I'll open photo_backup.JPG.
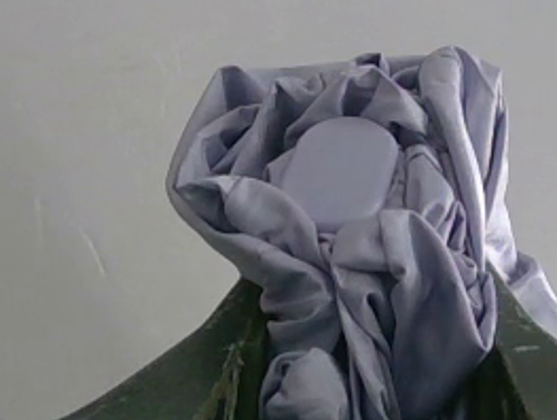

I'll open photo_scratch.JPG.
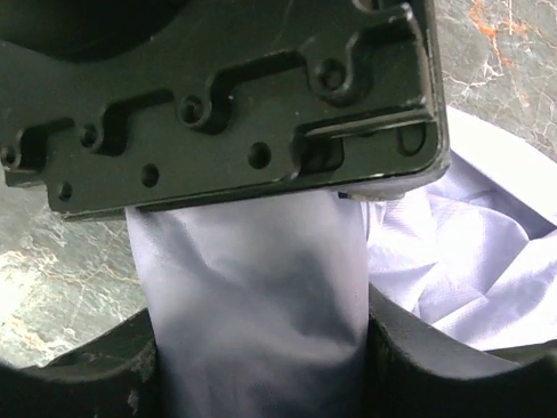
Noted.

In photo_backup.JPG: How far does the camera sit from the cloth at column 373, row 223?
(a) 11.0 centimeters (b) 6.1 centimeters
a
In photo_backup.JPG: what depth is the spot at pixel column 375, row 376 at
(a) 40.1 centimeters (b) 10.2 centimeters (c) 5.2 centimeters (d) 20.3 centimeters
b
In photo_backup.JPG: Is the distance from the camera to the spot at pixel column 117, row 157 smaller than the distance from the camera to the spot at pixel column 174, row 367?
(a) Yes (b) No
b
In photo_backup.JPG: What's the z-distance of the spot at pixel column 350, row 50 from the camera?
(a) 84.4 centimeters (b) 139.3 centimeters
a
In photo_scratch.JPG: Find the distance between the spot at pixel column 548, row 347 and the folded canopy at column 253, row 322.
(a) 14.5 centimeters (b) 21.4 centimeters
a
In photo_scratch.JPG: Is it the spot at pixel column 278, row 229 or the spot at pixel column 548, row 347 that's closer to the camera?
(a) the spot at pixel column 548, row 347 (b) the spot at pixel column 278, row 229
b
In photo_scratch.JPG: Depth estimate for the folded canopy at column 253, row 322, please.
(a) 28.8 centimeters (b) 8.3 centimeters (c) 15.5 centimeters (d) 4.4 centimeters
b
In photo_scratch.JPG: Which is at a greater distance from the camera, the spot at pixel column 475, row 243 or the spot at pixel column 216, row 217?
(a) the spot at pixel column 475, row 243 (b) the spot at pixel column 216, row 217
a
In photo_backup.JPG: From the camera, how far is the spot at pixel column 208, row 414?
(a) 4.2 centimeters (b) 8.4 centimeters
b
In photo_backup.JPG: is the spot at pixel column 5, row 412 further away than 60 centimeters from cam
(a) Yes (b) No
a
